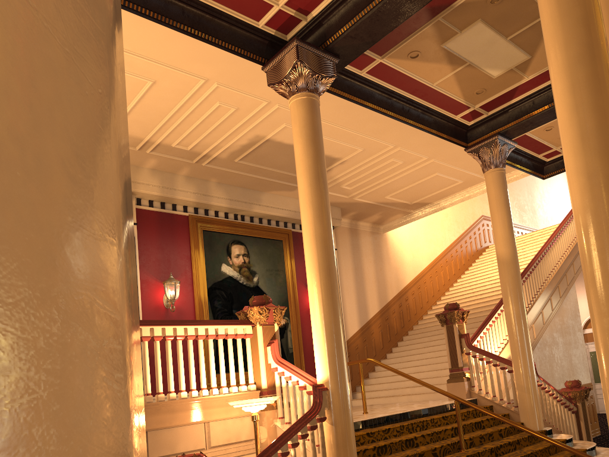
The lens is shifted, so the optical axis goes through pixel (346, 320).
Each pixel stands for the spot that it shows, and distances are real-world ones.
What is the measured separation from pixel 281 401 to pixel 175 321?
1.61 metres

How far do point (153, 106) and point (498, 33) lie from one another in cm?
481

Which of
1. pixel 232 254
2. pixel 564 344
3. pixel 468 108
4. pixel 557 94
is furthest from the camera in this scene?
pixel 564 344

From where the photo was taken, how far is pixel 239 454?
6113 mm

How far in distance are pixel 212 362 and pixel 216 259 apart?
4.82m

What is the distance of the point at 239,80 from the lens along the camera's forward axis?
7060mm

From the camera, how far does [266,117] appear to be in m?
8.09

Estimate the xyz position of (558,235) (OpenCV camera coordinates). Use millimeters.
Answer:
(5473, -2183, 13326)

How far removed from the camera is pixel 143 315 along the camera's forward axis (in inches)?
363

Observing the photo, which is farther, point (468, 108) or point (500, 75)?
point (468, 108)

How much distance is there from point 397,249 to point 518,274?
6.48 meters

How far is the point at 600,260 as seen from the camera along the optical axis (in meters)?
3.02

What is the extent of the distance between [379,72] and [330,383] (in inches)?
173

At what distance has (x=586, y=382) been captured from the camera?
13.2 meters

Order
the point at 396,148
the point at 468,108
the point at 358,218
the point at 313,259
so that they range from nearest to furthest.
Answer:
1. the point at 313,259
2. the point at 468,108
3. the point at 396,148
4. the point at 358,218

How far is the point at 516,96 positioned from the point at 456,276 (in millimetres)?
8862

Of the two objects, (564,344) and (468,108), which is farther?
(564,344)

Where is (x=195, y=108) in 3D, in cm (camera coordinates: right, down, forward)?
(-225, -312, 760)

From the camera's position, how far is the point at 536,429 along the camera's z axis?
8.33m

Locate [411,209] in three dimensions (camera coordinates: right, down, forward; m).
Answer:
(1.67, -2.88, 13.36)

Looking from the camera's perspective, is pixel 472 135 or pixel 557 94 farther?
pixel 472 135

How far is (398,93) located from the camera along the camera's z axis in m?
7.62

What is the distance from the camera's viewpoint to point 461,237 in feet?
56.7
